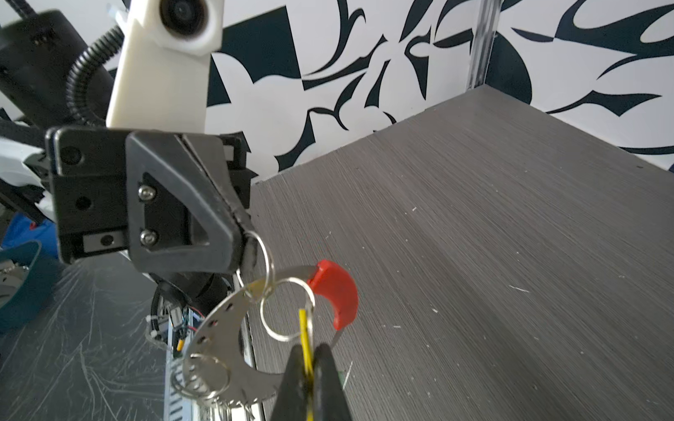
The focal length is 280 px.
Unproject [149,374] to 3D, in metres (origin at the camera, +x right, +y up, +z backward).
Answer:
(-0.279, -0.227, -0.395)

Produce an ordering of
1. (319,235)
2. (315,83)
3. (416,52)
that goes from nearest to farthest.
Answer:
1. (319,235)
2. (315,83)
3. (416,52)

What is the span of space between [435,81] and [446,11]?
0.150 m

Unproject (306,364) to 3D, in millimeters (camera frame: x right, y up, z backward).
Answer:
(-10, -43, -85)

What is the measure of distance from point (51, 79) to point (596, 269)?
603mm

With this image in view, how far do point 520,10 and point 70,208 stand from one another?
843mm

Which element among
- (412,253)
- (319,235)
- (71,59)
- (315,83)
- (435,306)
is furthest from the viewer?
(315,83)

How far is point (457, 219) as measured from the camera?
0.501 m

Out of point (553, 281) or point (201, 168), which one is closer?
point (201, 168)

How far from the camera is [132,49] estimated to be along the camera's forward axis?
0.120 meters

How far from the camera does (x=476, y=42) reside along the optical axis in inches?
28.81

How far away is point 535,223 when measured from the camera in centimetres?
47.7

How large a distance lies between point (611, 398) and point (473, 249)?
0.197 meters

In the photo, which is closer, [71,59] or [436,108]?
[71,59]

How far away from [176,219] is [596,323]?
0.480 metres

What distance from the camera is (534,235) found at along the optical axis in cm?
46.3

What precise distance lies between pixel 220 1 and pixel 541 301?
47.1cm

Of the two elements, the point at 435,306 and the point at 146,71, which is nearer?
the point at 146,71

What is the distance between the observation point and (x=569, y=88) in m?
0.616

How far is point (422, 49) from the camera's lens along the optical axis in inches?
27.25

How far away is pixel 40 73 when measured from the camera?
0.142m

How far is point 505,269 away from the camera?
435 mm

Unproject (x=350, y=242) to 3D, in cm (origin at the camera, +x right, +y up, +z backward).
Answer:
(1.9, -5.3, -50.2)
